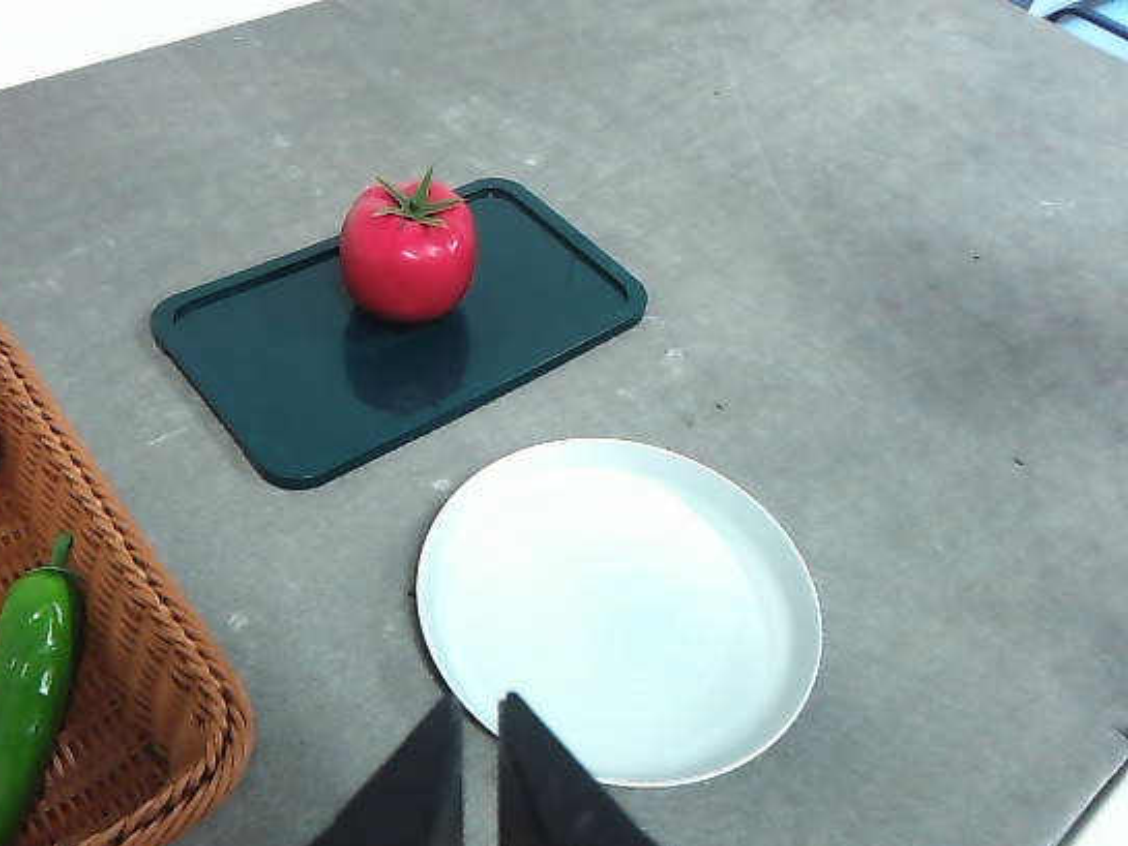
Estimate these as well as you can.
What distance is there between the white plate at (615, 609) and the green pepper at (1, 724)?
a: 0.562 metres b: 2.569 metres c: 1.202 metres d: 0.263 metres
d
i wonder if the glossy red tomato is wider than 0.2 metres
a: No b: Yes
a
Which is the more distant of the green pepper and the glossy red tomato?
a: the green pepper b: the glossy red tomato
b
closest to cam between the white plate and the brown wicker basket?
a: the brown wicker basket b: the white plate
a
distance from camera to the dark green tray?
a: 0.532 metres b: 0.244 metres
a
